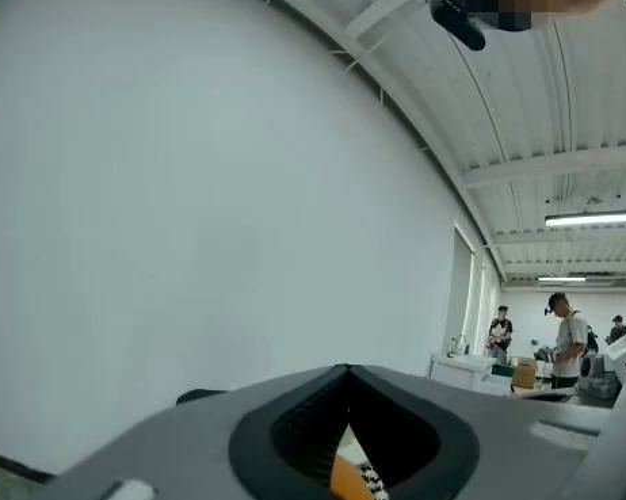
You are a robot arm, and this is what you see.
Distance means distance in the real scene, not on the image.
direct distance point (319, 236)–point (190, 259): 0.56 metres
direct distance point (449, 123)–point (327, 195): 1.49 metres
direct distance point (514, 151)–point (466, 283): 2.19 metres
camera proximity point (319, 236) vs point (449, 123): point (319, 236)
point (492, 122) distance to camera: 1.21 metres
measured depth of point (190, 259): 0.68 metres
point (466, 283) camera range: 2.72 metres
